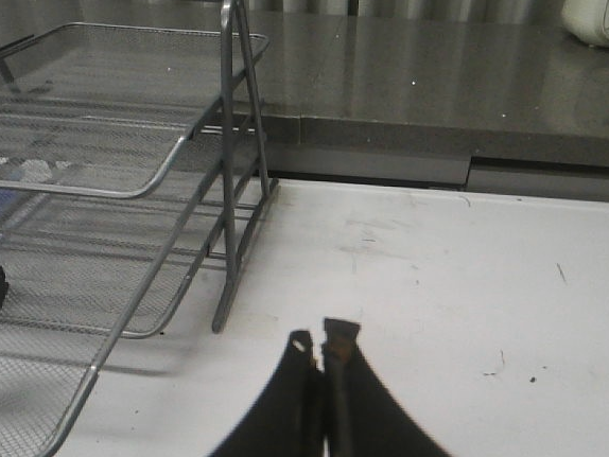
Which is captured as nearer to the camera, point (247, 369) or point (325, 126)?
point (247, 369)

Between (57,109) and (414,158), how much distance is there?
420mm

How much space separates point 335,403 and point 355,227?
0.550 metres

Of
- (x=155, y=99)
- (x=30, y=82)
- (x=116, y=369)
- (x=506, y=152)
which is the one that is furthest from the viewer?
(x=506, y=152)

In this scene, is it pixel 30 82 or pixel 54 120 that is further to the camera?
pixel 30 82

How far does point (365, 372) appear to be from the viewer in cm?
9.1

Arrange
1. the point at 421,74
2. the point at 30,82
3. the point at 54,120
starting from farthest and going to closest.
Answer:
the point at 421,74
the point at 30,82
the point at 54,120

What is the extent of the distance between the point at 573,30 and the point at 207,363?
901 mm

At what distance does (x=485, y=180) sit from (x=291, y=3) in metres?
0.710

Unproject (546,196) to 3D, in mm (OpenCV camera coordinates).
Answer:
(321, -42, 690)

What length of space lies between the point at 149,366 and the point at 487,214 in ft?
1.438

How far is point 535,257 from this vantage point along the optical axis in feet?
1.910

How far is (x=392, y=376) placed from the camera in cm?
44.0

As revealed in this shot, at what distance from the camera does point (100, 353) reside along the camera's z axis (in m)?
0.301

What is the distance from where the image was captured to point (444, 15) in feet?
3.773

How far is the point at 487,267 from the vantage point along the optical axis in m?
0.567

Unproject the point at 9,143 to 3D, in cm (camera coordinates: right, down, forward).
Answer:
(-24.5, -7.1, 44.1)

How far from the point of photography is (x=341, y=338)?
116 millimetres

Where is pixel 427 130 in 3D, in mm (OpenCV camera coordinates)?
(152, -121, 648)

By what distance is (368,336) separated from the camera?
47.9 centimetres

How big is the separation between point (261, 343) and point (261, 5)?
931 millimetres

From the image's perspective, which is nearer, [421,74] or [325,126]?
[325,126]

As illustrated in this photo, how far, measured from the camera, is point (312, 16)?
3.766 ft
